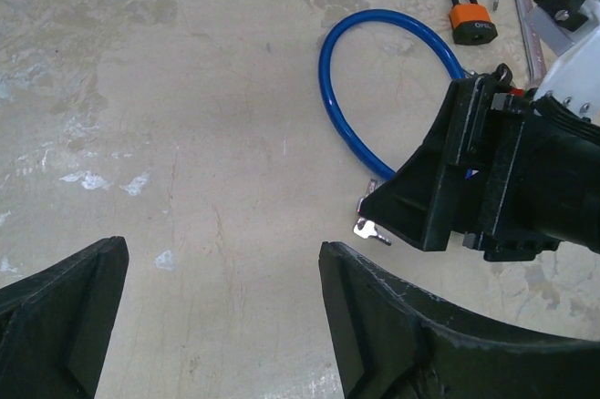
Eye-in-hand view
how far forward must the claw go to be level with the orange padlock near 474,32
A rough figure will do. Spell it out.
thirty-three centimetres
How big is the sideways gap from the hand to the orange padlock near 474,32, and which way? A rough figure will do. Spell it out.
twenty-seven centimetres to the right
